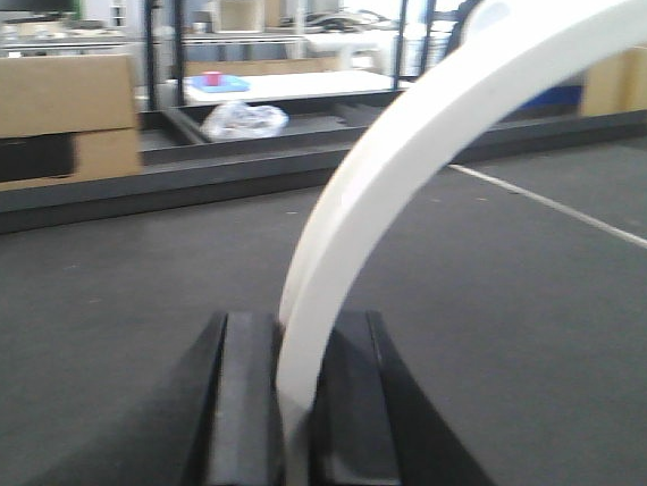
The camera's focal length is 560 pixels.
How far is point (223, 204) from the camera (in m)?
1.046
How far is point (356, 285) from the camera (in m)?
0.796
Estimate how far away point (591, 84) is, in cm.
171.7
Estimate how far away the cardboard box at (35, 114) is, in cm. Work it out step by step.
Physical size ≈ 20.2 cm
Opposite edges: (33, 57), (38, 185)
Apparent size = sqrt((38 - 33)^2 + (185 - 57)^2) = 128 px
Depth = focal length * physical size / apparent size = 560 * 20.2 / 128 = 88.4 cm
